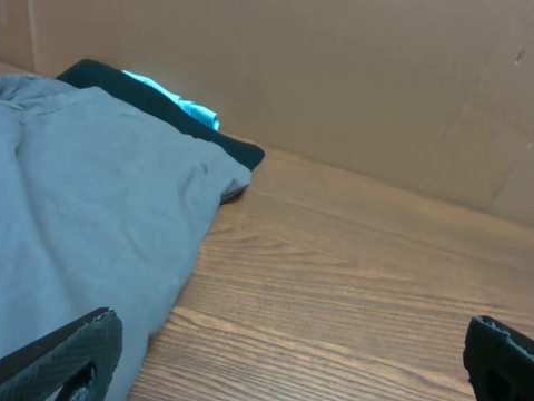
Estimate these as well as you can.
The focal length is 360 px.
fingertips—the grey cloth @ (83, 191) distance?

27.2 centimeters

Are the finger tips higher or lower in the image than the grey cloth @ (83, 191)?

lower

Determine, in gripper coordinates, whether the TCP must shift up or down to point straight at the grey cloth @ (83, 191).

down

